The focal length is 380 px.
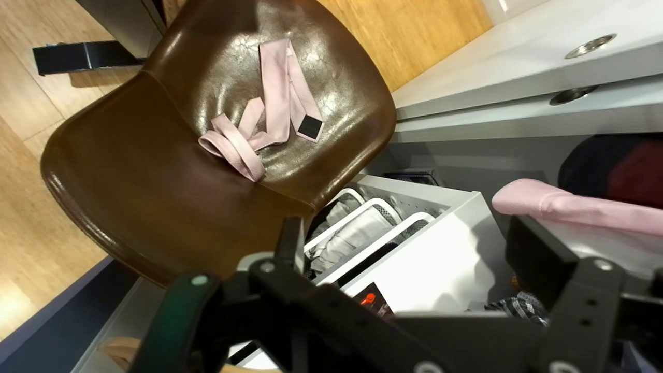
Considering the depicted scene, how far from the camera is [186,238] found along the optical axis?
0.56 meters

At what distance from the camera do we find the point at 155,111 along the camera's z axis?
0.71m

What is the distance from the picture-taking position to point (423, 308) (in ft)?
1.84

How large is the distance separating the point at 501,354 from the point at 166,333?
7.7 cm

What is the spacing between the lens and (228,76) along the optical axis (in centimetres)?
79.6

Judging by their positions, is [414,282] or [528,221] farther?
[414,282]

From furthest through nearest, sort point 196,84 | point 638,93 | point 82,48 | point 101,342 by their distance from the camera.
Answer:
point 82,48 > point 196,84 > point 101,342 > point 638,93

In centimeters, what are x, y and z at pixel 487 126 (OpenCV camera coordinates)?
(26.0, -10.5, 64.0)

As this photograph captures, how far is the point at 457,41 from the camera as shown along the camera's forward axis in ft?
4.27

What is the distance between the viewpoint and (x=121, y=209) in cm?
50.7

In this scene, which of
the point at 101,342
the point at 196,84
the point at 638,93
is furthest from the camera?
the point at 196,84

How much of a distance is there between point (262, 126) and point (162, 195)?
316mm

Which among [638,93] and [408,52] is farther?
[408,52]

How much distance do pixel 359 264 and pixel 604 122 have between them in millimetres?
383

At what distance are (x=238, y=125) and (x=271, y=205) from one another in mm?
189

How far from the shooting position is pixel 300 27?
0.82 meters

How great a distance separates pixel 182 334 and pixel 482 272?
0.56 meters

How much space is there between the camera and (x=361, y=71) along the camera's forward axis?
0.87 metres

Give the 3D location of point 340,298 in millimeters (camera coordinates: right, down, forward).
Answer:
(2, 28, 95)

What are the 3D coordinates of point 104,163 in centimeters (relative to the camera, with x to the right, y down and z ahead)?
(-32.4, -3.5, 54.0)

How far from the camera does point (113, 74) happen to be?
1220mm

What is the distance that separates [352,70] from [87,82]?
0.89m
